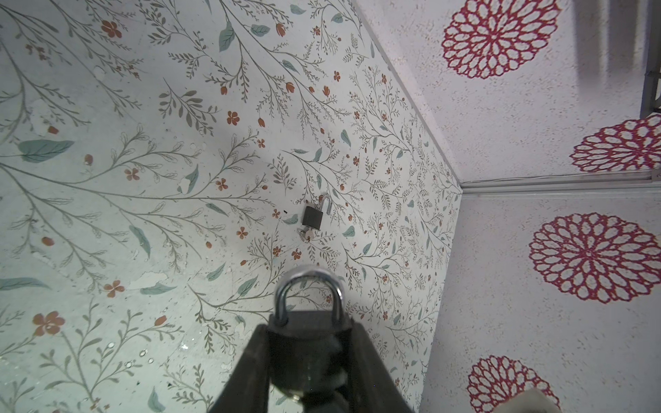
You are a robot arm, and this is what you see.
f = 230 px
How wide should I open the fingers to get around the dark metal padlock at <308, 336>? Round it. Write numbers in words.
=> three centimetres
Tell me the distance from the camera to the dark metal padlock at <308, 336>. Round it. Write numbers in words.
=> eight centimetres
